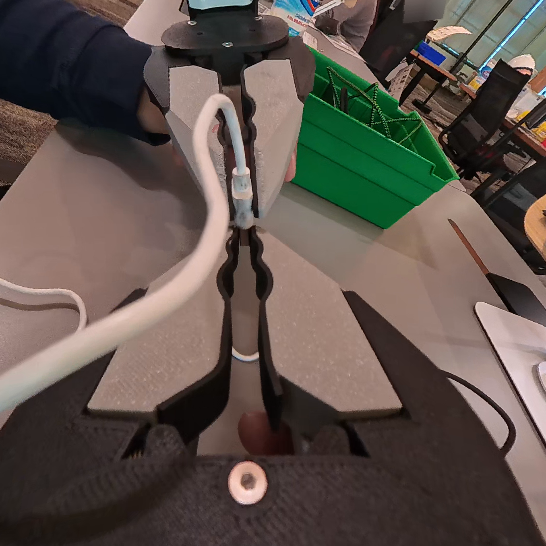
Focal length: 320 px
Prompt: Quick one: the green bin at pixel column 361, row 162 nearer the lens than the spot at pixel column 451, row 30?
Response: yes

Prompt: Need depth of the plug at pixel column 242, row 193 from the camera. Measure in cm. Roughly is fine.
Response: 12 cm

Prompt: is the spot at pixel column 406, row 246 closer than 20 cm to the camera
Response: no

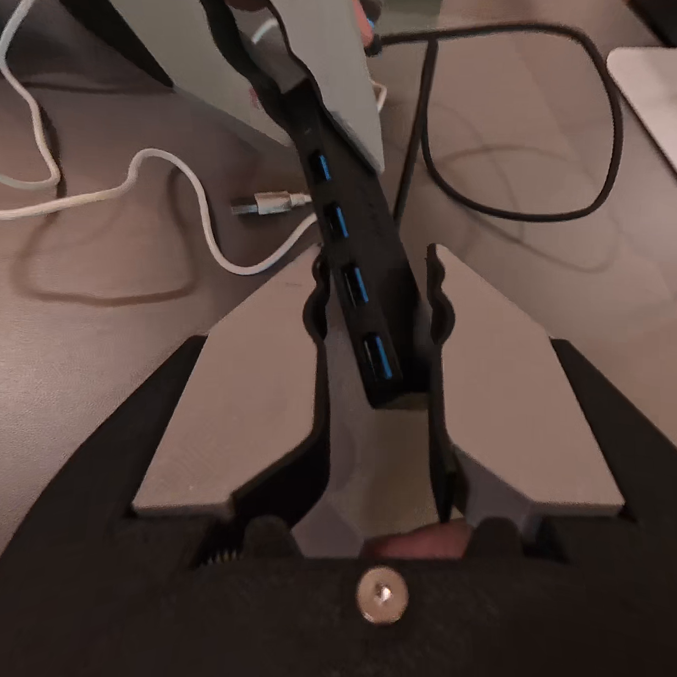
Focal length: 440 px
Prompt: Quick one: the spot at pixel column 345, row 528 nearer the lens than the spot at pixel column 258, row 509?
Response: no

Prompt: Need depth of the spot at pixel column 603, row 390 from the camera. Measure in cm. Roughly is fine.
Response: 8 cm

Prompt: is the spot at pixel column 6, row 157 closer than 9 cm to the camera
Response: no

